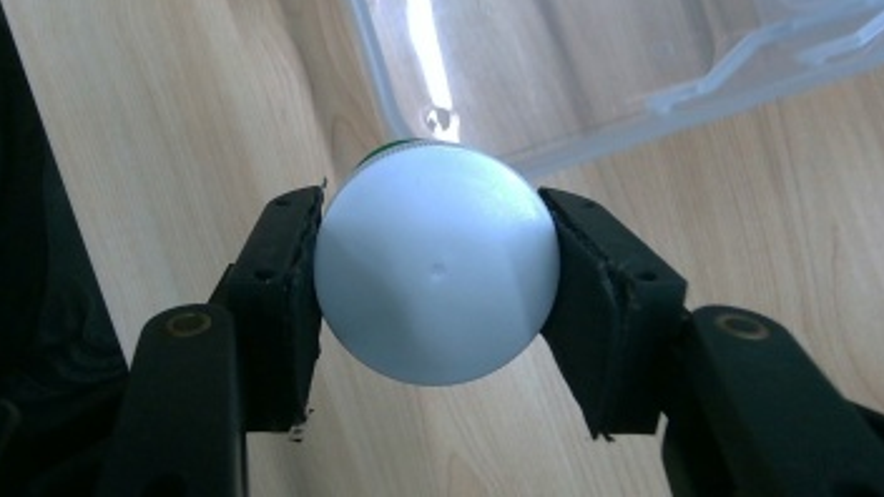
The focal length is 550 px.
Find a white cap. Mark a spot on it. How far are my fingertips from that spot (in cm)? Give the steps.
Where the fingertips would meet: pixel (424, 227), depth ≈ 11.2 cm
White cap: pixel (438, 242), depth ≈ 8.5 cm
Ahead = object depth - fingertip depth = 8.5 - 11.2 = -2.7 cm
Right of the fingertips ≈ 0.0 cm
Down from the fingertips ≈ 0.1 cm
Total distance = √(ahead² + right² + down²) = √((-2.7)² + 0.0² + 0.1²) = 2.7 cm
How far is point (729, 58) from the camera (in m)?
0.278
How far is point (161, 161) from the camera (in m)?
0.260
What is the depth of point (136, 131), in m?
0.260
